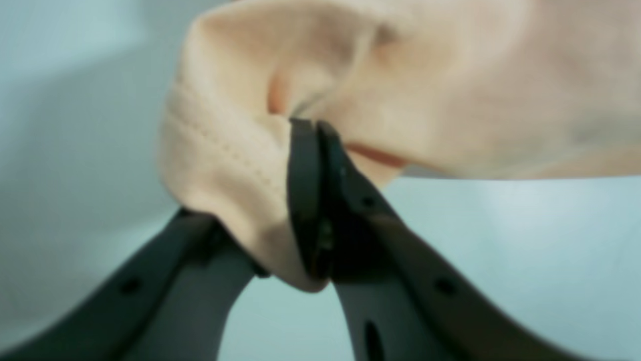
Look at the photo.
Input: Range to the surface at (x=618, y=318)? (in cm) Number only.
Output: 18.0
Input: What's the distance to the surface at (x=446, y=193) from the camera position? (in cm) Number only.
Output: 17.0
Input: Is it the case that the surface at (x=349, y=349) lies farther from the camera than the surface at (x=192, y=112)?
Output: Yes
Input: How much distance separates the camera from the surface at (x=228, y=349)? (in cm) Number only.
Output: 19.1
